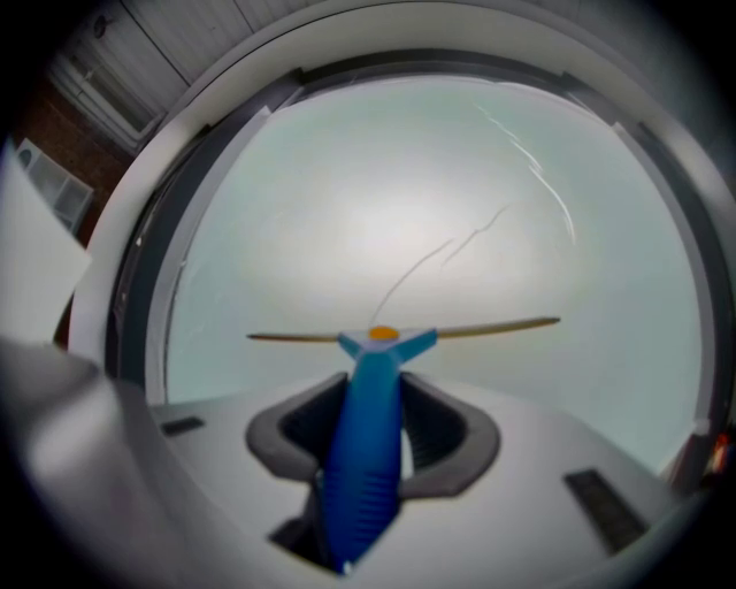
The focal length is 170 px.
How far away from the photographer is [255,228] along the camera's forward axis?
0.874 ft

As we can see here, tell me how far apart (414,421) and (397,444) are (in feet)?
0.061

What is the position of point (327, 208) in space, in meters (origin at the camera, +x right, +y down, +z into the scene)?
(-0.066, -0.122, 0.238)

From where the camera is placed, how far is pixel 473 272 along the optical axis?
172 mm

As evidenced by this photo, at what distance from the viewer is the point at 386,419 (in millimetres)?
76

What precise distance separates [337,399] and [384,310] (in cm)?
10.9

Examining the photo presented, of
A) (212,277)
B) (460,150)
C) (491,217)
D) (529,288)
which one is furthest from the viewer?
(212,277)

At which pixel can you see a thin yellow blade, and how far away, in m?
[497, 328], 0.152 m

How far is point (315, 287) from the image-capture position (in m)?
0.207

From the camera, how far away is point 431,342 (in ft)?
0.438

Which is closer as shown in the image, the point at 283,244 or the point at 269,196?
the point at 283,244

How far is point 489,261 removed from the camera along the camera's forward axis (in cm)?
17.1

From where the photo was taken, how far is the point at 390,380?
9.4cm

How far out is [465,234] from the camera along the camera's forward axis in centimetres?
18.5

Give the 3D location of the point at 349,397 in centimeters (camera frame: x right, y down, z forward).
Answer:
(-1.3, 6.1, 8.8)

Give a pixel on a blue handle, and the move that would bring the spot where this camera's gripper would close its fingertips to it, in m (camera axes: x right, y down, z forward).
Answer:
[368, 443], offset (0.006, 0.018, -0.042)

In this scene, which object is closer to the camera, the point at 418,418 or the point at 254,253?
the point at 418,418

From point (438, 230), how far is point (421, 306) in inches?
3.73

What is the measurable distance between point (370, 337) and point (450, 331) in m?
0.085
